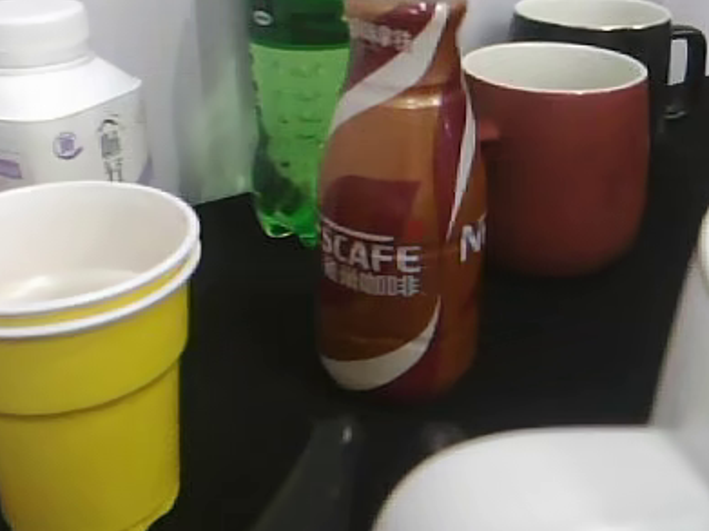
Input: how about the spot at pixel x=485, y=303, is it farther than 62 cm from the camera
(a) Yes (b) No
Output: b
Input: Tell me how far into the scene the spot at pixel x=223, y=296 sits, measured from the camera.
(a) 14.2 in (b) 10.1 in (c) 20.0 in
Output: a
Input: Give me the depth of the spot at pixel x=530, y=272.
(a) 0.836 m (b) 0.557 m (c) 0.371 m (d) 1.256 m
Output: c
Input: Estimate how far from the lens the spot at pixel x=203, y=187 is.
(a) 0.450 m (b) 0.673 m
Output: a
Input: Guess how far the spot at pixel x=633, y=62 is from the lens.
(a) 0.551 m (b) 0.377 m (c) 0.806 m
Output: b
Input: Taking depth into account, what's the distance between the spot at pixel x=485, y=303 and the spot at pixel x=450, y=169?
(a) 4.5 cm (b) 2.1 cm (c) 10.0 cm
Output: c
